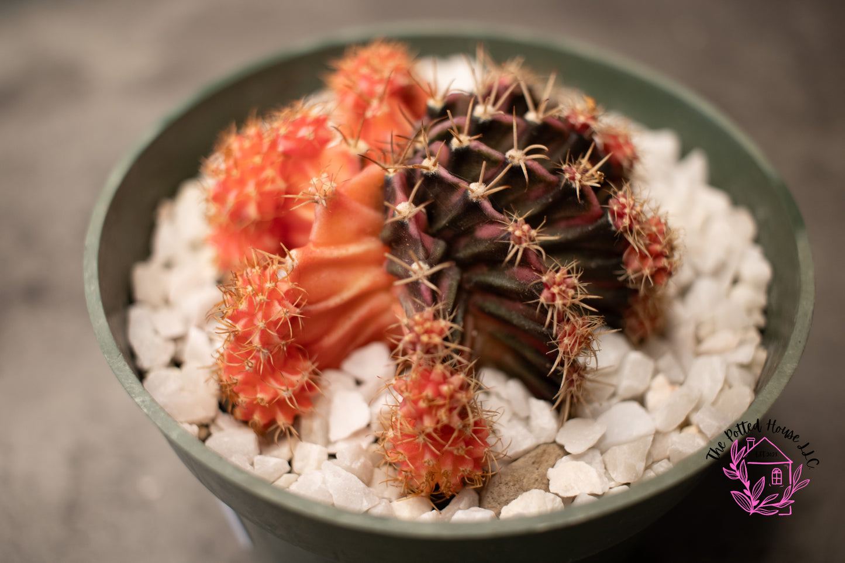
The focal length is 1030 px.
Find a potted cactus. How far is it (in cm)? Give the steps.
Pixel: (427, 251)
Edges: (224, 268), (666, 227)
Apparent size = √((666 - 224)² + (268 - 227)²) = 444 px
Actual size ≈ 6.3 cm
Distance = focal length × actual size / apparent size = 1030 × 6.3 / 444 = 14.6 cm
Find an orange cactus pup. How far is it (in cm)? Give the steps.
Pixel: (265, 348)
Edges: (256, 253), (271, 427)
Apparent size = √((271 - 256)² + (427 - 253)²) = 175 px
Actual size ≈ 2.4 cm
Distance = focal length × actual size / apparent size = 1030 × 2.4 / 175 = 14.1 cm
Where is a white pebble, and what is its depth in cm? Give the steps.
Pixel: (185, 393)
Edges: (147, 375), (218, 408)
Apparent size = √((218 - 147)² + (408 - 375)²) = 78 px
Actual size ≈ 1.2 cm
Distance = focal length × actual size / apparent size = 1030 × 1.2 / 78 = 15.8 cm
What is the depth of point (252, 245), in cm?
15.8
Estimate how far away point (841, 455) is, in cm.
19.0
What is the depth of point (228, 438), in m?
0.149
